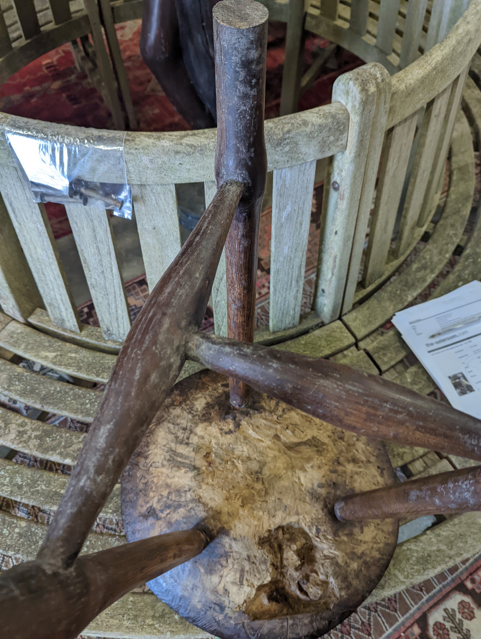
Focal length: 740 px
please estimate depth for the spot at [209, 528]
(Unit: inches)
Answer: 40.1
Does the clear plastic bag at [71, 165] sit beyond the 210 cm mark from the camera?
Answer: No
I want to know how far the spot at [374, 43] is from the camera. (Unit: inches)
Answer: 65.0
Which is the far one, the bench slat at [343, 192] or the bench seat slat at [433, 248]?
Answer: bench seat slat
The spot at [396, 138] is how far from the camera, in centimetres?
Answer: 121.4
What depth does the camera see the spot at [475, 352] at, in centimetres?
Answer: 137.7
